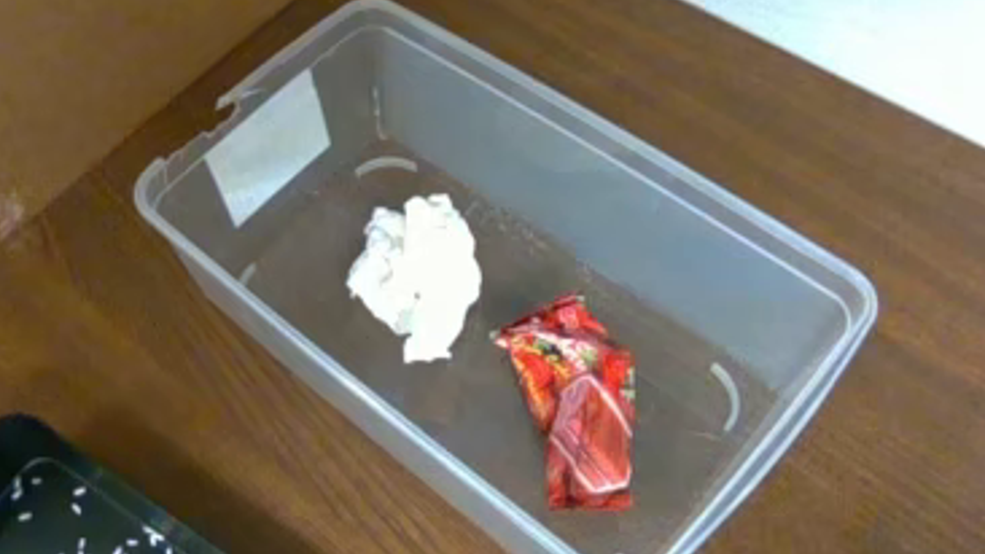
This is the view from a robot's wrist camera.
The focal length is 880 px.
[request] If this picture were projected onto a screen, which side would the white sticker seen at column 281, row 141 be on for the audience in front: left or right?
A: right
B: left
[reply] B
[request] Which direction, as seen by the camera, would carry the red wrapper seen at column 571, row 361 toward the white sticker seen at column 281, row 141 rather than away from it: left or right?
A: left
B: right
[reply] A
